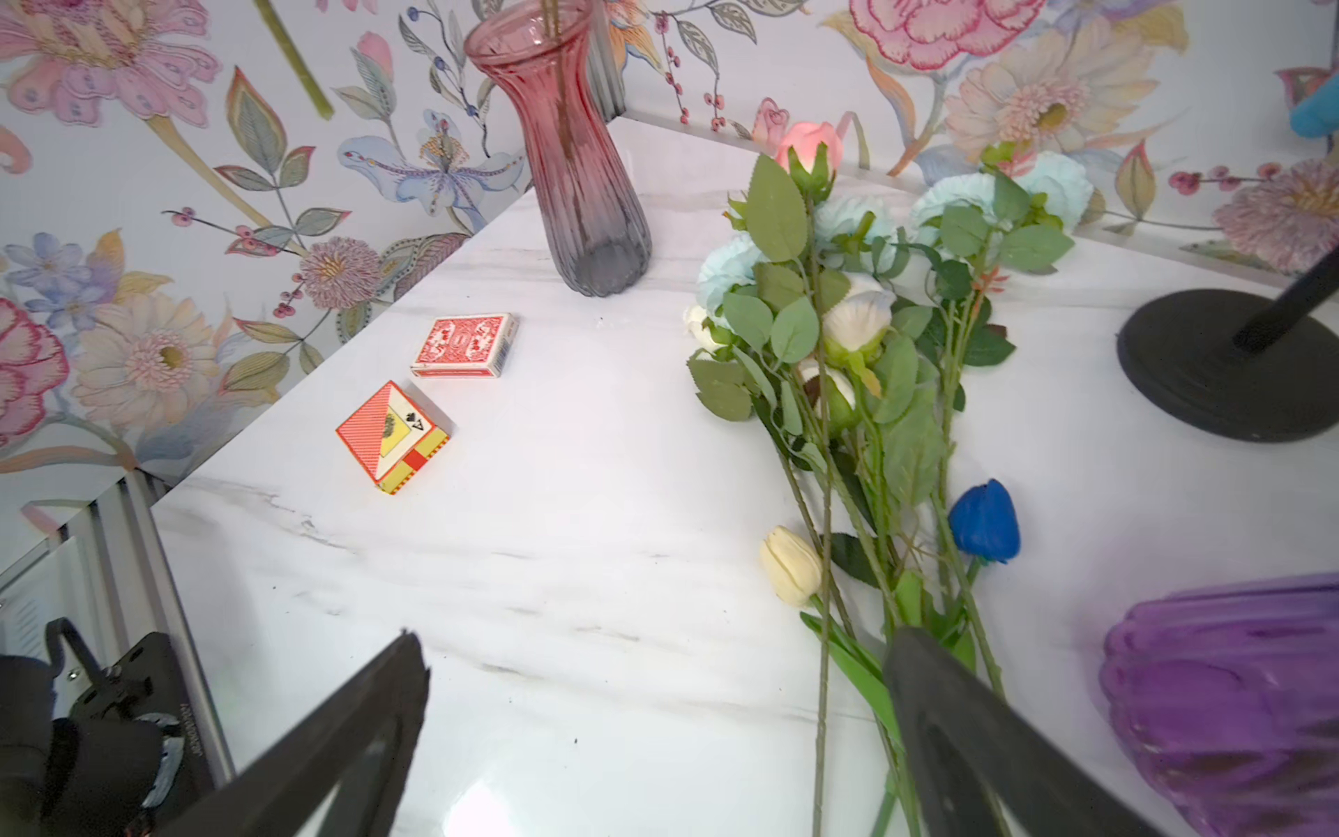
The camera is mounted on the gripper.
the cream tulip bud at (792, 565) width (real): 1.2 in
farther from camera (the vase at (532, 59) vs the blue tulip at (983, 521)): the vase
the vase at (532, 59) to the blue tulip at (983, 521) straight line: 15.7 in
